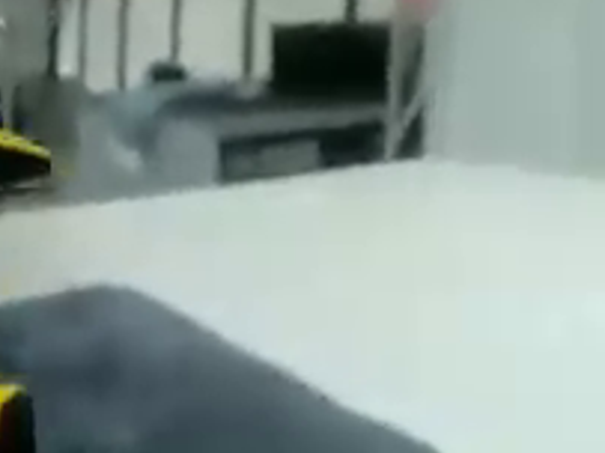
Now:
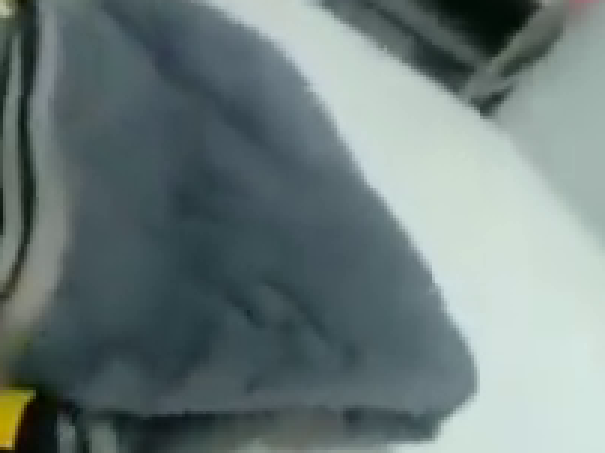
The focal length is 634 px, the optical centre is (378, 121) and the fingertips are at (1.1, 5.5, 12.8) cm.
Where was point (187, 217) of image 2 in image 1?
out of view
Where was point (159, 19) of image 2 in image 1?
out of view
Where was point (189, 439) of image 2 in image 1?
out of view
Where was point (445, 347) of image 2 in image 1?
[385, 451]
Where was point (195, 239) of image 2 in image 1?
out of view
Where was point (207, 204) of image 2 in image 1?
out of view
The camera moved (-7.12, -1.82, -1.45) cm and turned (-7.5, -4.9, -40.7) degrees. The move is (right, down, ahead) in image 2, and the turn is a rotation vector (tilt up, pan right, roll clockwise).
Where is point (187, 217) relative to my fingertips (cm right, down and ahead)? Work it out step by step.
Same point in image 1: out of view, so can't triangulate
Depth by eye ~ 16.3 cm
Right of the camera ~ -5.1 cm
Down from the camera ~ 2.6 cm
Offset = (right, down, depth) - fingertips = (-5.1, 2.6, 16.3) - (1.1, 5.5, 12.8) = (-6.2, -2.9, 3.5) cm
Between the fingers? no
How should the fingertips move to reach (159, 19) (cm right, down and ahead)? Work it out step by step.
Same point in image 1: out of view, so can't triangulate
Depth by eye ~ 24.3 cm
Right of the camera ~ -8.9 cm
Down from the camera ~ -4.1 cm
Offset = (right, down, depth) - fingertips = (-8.9, -4.1, 24.3) - (1.1, 5.5, 12.8) = (-10.0, -9.6, 11.5) cm
Between the fingers? no
